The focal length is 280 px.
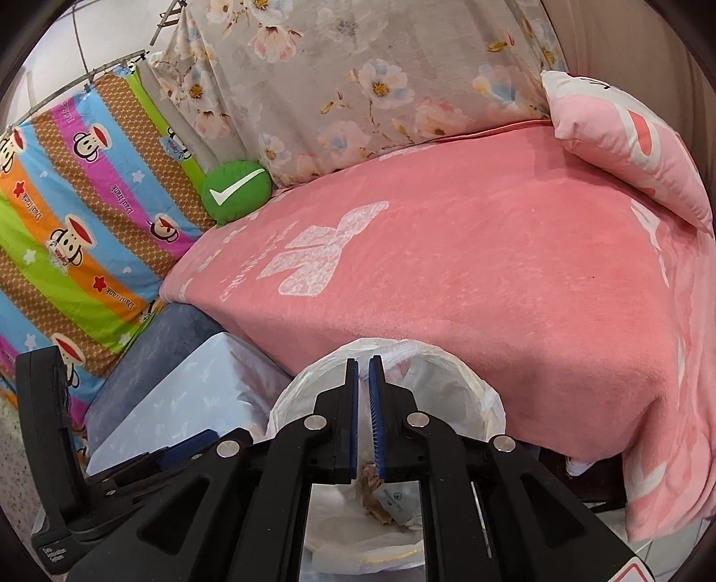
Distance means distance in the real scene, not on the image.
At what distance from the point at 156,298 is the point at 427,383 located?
1.183 metres

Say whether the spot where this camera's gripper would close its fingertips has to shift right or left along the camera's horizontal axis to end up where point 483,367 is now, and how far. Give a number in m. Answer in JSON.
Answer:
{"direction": "right", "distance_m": 0.119}

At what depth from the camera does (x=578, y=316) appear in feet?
0.658

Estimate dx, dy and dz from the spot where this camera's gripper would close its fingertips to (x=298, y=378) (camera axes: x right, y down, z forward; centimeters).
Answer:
(-7.6, 5.8, 19.5)

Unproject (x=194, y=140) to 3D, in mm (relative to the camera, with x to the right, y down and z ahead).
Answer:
(-784, -762, 980)

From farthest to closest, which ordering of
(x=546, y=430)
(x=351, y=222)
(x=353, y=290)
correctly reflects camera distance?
(x=351, y=222) > (x=353, y=290) > (x=546, y=430)

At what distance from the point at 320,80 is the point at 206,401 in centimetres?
92.6

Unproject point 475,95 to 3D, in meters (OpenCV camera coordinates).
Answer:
(0.310, -0.550, 0.541)

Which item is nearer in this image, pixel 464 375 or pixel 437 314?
pixel 464 375

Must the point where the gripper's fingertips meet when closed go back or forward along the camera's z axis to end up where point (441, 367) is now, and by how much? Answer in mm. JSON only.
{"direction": "forward", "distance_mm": 147}

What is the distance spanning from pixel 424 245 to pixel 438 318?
0.139 metres

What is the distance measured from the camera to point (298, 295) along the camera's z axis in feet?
1.392

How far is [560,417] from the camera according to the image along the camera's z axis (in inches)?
8.91

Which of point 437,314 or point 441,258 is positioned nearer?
point 437,314

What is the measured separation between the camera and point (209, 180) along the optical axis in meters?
1.093

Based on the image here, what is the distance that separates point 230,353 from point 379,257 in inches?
13.14

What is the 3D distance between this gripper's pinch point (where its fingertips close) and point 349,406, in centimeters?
3.7

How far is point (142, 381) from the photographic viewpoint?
631mm

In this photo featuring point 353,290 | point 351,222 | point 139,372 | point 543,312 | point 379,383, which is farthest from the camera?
point 139,372

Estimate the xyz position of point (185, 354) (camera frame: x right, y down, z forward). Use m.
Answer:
(-0.552, 0.171, 0.747)

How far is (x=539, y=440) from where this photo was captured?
0.911 feet

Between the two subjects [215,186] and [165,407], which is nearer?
[165,407]

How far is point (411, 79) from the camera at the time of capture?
58.0 cm

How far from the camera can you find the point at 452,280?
30.8 centimetres

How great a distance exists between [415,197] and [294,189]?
2.270 ft

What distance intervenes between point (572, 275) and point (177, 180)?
4.619 ft

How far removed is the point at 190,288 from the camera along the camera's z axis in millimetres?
766
